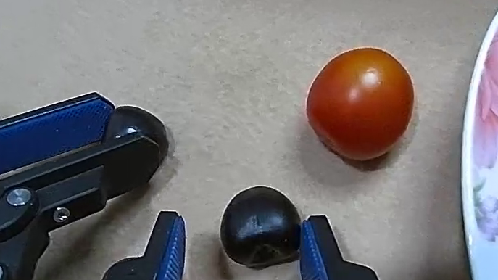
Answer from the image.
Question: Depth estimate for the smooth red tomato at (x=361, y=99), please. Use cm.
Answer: Its depth is about 11.8cm.

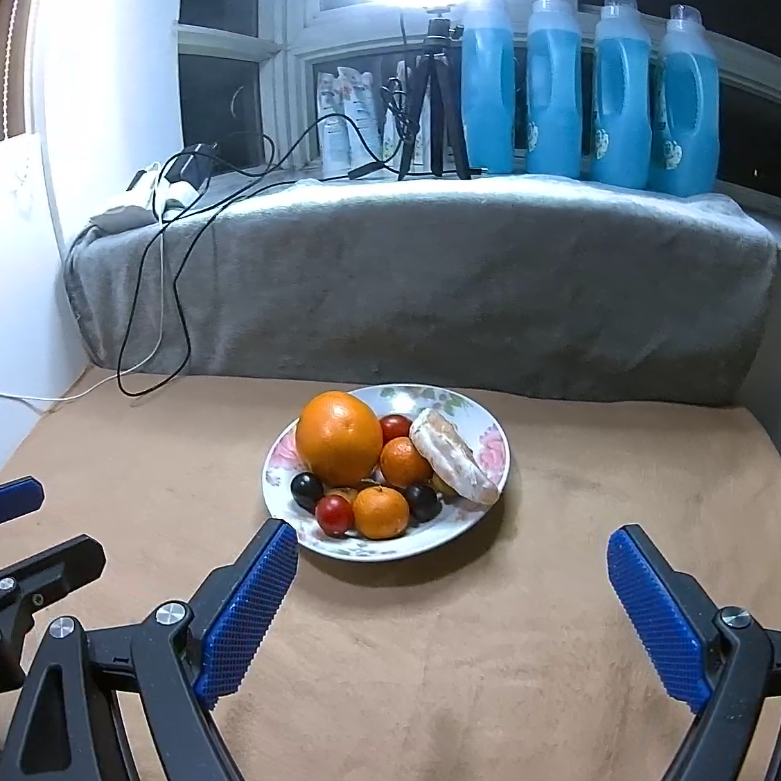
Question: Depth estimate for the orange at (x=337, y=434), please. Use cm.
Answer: Its depth is about 27.7cm.

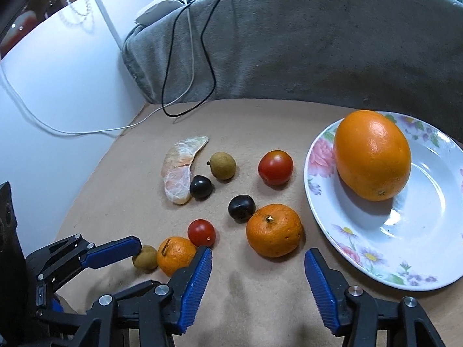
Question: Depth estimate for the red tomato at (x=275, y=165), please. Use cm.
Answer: Its depth is about 17.2cm.

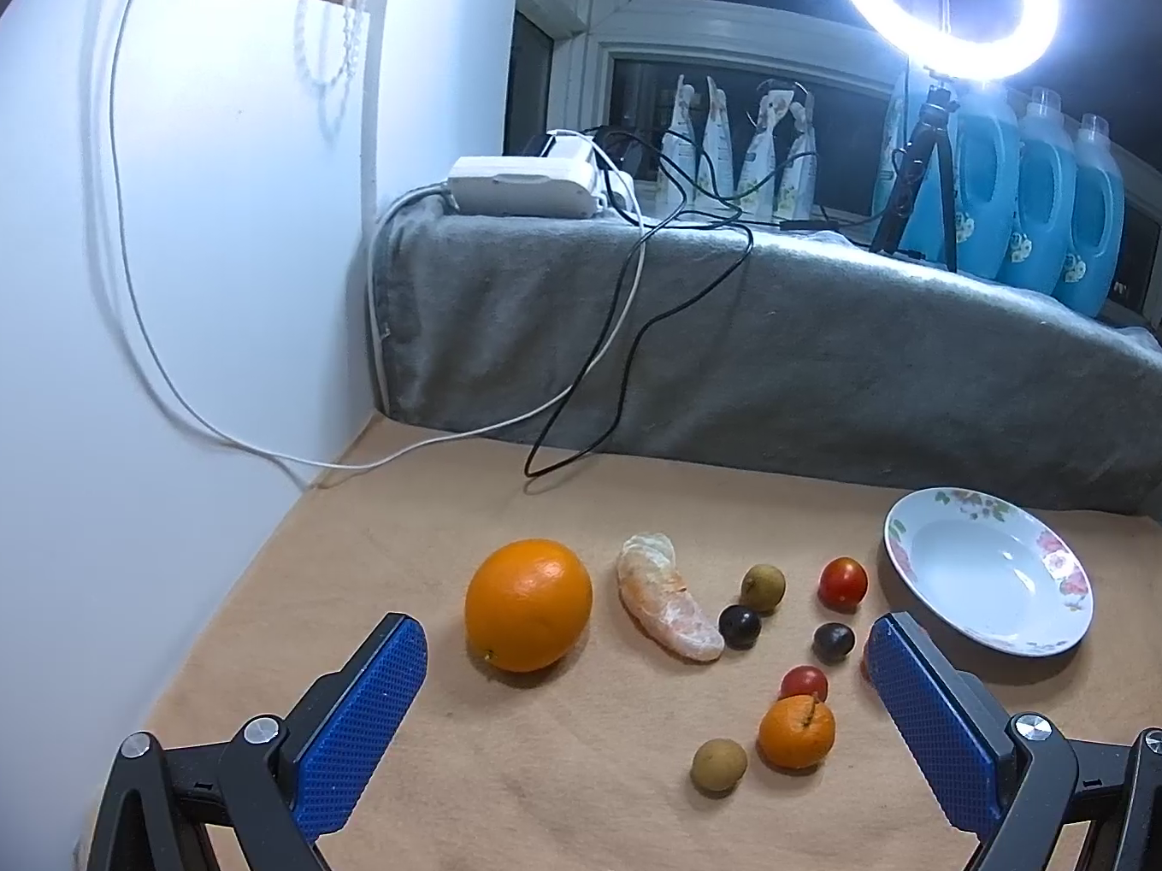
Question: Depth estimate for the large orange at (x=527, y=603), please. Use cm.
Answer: Its depth is about 23.9cm.

